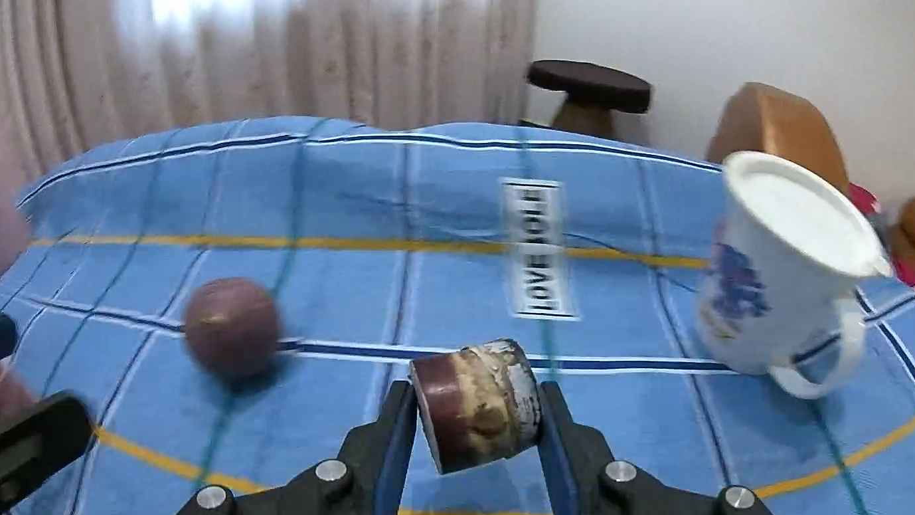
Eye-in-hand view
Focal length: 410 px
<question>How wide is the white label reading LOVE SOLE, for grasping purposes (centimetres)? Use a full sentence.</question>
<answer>The true width of the white label reading LOVE SOLE is 3.2 cm.</answer>
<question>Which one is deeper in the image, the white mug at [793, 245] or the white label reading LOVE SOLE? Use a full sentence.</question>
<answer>When the white label reading LOVE SOLE and the white mug at [793, 245] are compared by camera distance, the farther is the white label reading LOVE SOLE.</answer>
